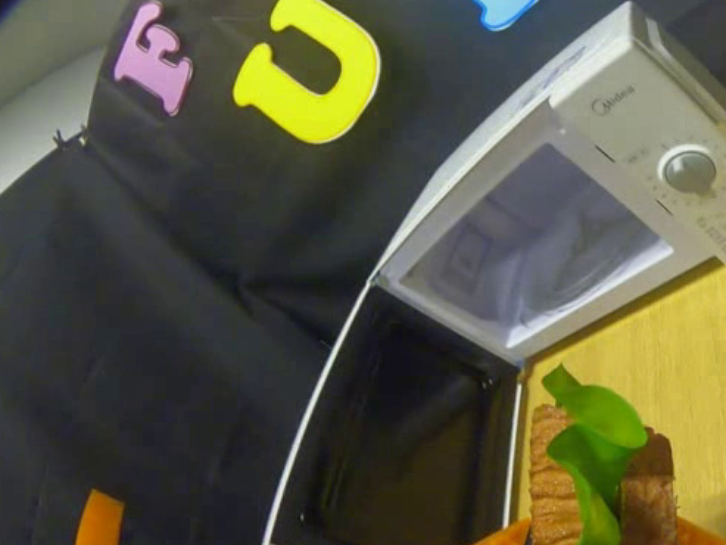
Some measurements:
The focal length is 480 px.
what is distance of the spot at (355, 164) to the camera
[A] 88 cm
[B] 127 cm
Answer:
[A] 88 cm
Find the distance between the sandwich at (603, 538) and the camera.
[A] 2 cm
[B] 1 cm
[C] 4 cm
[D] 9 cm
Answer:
[D] 9 cm
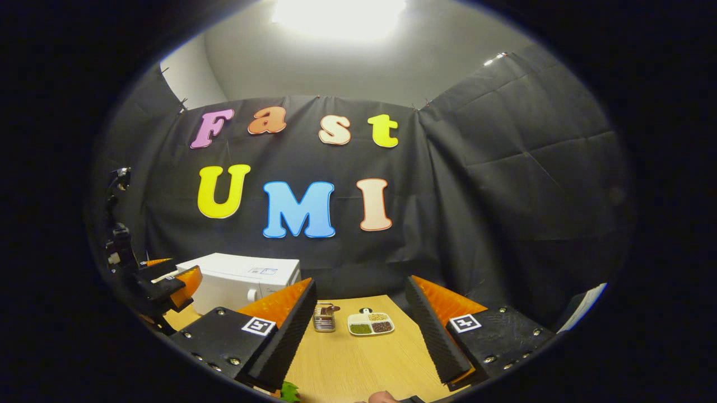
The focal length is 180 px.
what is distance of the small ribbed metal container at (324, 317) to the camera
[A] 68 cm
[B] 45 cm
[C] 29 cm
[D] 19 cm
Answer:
[B] 45 cm
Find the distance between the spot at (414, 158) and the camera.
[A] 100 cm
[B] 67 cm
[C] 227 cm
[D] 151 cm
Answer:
[A] 100 cm
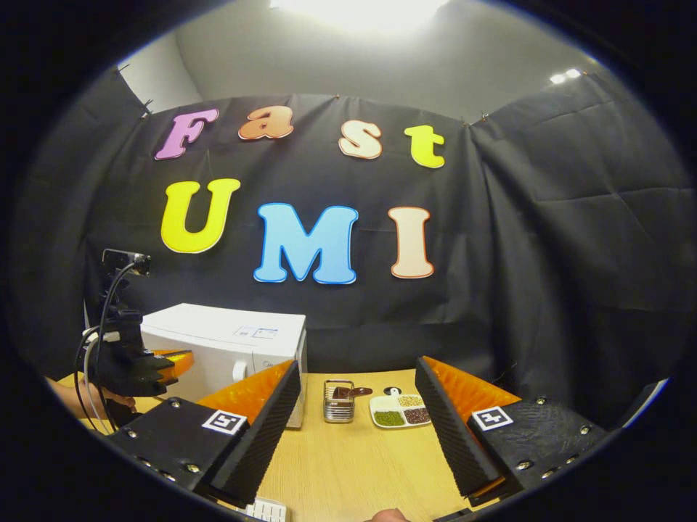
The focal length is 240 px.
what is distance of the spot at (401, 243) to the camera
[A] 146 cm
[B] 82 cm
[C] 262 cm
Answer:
[B] 82 cm
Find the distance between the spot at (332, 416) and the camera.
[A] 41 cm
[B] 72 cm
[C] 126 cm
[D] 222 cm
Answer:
[A] 41 cm
